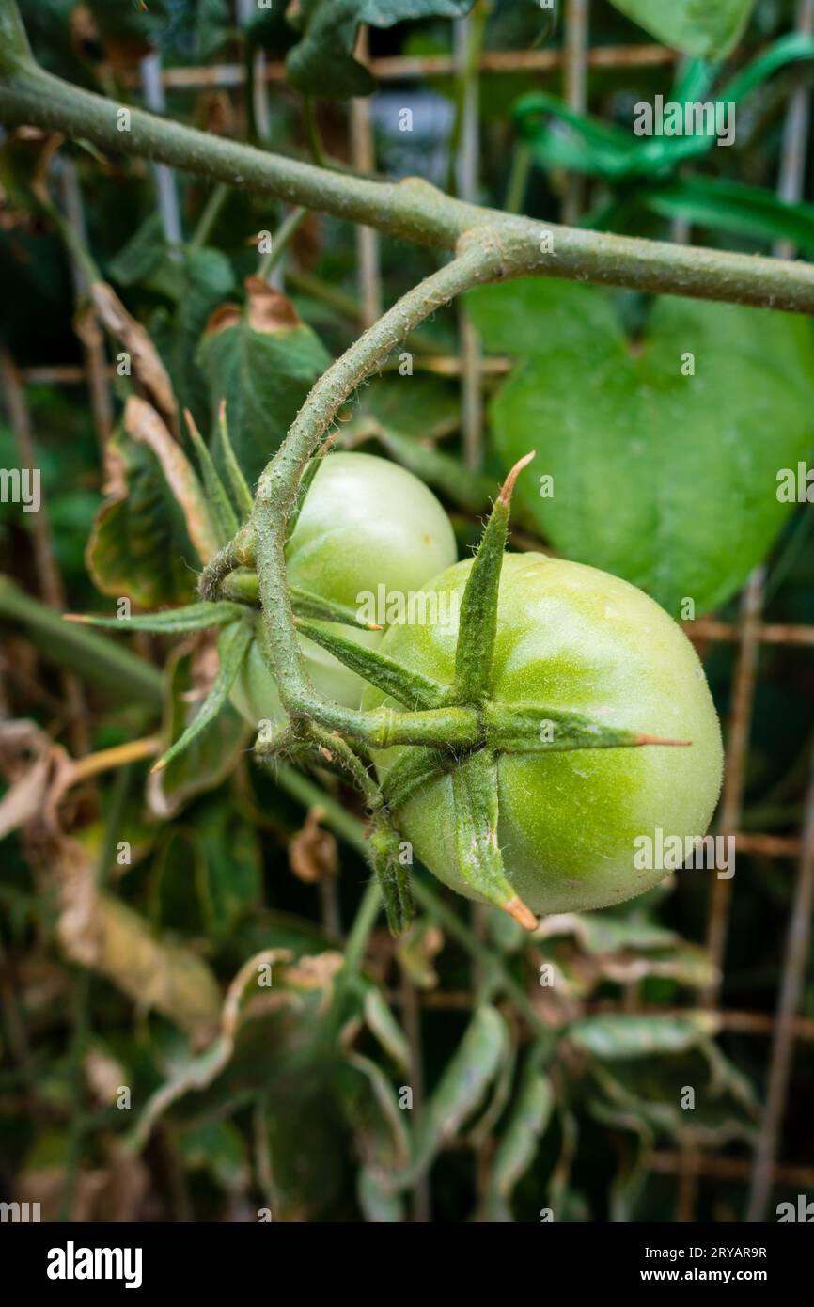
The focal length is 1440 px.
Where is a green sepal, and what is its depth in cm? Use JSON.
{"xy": [482, 603], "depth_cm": 21.2}
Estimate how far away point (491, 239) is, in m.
0.27
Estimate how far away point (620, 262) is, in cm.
27.3
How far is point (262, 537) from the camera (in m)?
0.22
